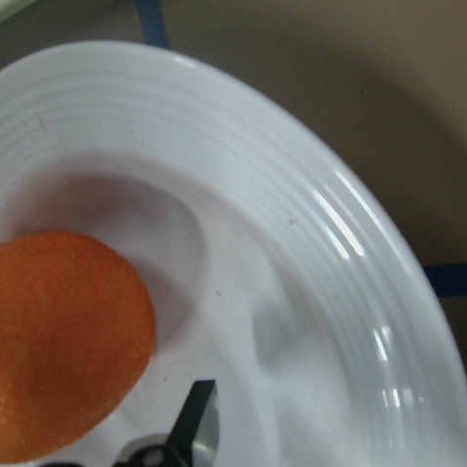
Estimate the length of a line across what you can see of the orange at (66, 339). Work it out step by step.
Physical size ≈ 7.1 cm
Edge pixels: (66, 233), (66, 445)
Size in the image = 445 − 233 = 212 px
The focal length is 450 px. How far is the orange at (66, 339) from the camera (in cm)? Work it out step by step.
Depth = focal length × physical size ÷ size in the image = 450 × 7.1 ÷ 212 = 15.1 cm
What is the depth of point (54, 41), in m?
0.174
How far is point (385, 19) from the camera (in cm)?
12.3
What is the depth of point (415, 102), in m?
0.124
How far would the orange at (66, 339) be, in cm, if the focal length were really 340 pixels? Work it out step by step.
Depth = focal length × physical size ÷ size in the image = 340 × 7.1 ÷ 212 = 11.4 cm
